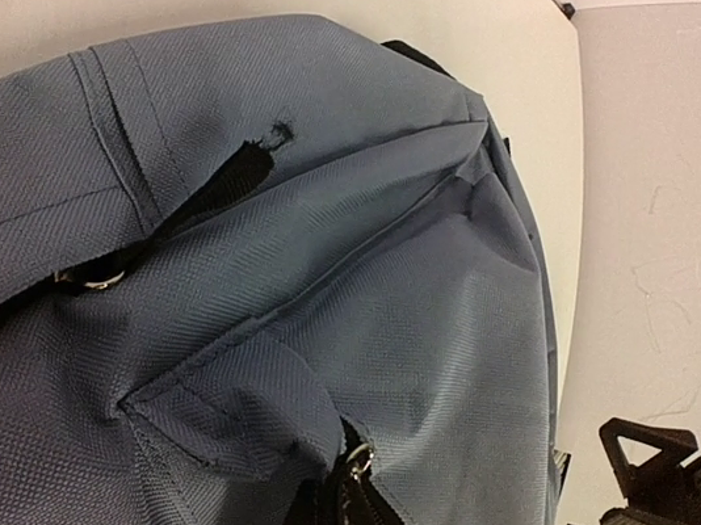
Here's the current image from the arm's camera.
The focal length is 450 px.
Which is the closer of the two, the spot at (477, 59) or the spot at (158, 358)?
The spot at (158, 358)
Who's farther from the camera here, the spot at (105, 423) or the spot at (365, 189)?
The spot at (365, 189)
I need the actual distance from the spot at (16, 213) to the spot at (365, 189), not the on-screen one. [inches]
4.0 in
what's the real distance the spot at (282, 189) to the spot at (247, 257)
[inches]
0.9 in
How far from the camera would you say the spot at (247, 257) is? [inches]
4.3 in
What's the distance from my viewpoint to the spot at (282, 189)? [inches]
4.8 in
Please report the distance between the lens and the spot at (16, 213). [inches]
3.0 in
